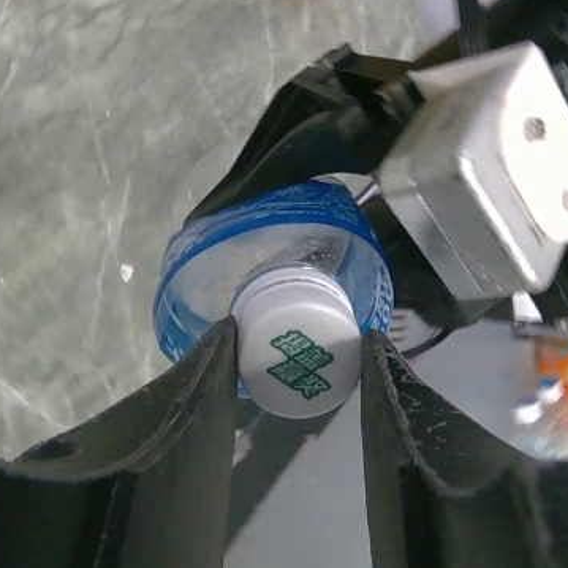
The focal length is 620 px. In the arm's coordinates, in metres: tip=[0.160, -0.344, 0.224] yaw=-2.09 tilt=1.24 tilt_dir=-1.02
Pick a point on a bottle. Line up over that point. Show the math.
Bottle: pixel (288, 260)
Spot straight below the gripper: (212, 334)
Offset right in the image: about 0.004 m
Offset up in the image: about 0.019 m
Image right, in the arm's axes = (cos(yaw), sin(yaw)) = (cos(-2.09), sin(-2.09)) = (-0.496, -0.868)
Image up, in the arm's axes = (-sin(yaw), cos(yaw)) = (0.868, -0.496)
Move = offset right * image right + offset up * image up = 0.004 * (-0.496, -0.868) + 0.019 * (0.868, -0.496) = (0.015, -0.013) m
Goal = tip + move = (0.160, -0.344) + (0.015, -0.013) = (0.175, -0.357) m
Length of the move = sqrt(0.015^2 + (-0.013)^2) = 0.01985 m
Lined up before moving (within 0.02 m)? 0.01985 < 0.02, so yes
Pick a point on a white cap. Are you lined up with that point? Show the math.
White cap: pixel (298, 334)
Spot straight below the gripper: (212, 334)
Offset right in the image: about -0.011 m (measured in the arm's xy plane; from this camera angle, the point appears right of the landing spot)
Offset up in the image: about 0.002 m
Image right, in the arm's axes = (cos(yaw), sin(yaw)) = (cos(-2.09), sin(-2.09)) = (-0.496, -0.868)
Image up, in the arm's axes = (-sin(yaw), cos(yaw)) = (0.868, -0.496)
Move = offset right * image right + offset up * image up = -0.011 * (-0.496, -0.868) + 0.002 * (0.868, -0.496) = (0.007, 0.009) m
Goal = tip + move = (0.160, -0.344) + (0.007, 0.009) = (0.167, -0.335) m
Length of the move = sqrt(0.007^2 + 0.009^2) = 0.011 m
Lined up (within 0.02 m)? 0.011 < 0.02, so yes
